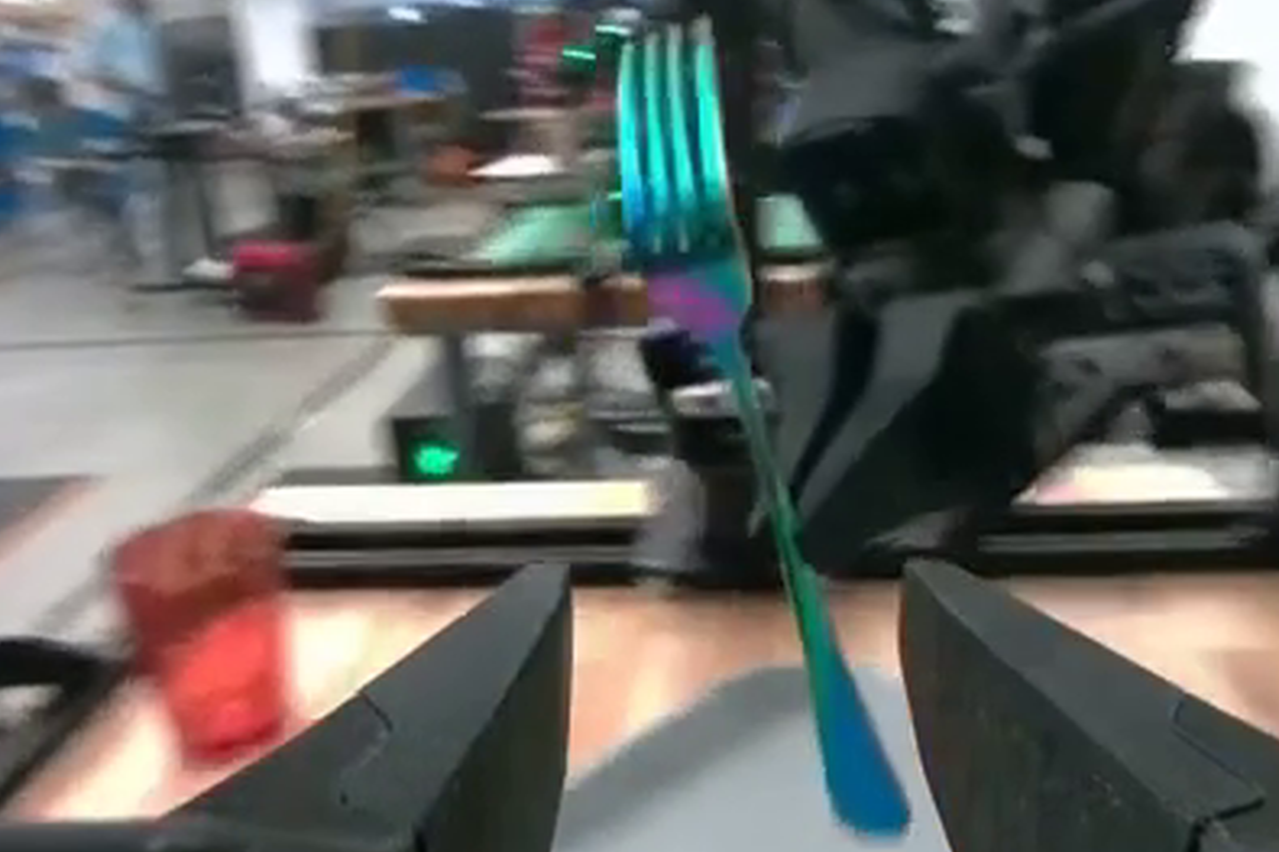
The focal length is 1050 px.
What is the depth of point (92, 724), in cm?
59.6
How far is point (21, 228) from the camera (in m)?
5.591
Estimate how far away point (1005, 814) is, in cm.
8.2
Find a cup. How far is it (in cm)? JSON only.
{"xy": [199, 565], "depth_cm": 57.1}
